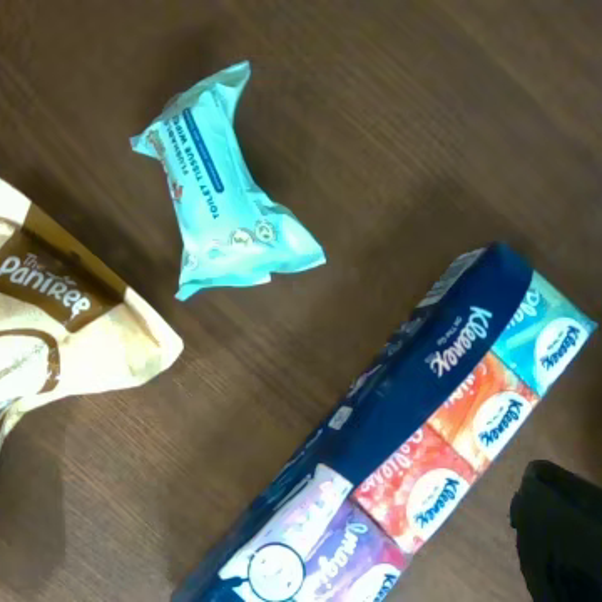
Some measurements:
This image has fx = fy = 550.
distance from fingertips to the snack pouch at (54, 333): 20.2 centimetres
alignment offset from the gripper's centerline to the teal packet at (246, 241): 0.3 centimetres left; 2.5 centimetres down
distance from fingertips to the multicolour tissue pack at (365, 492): 19.1 centimetres
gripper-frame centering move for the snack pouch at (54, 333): 9.9 centimetres left; 6.1 centimetres down
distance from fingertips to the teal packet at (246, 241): 20.0 centimetres
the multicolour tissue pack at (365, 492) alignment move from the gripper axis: 5.6 centimetres right; 13.0 centimetres down
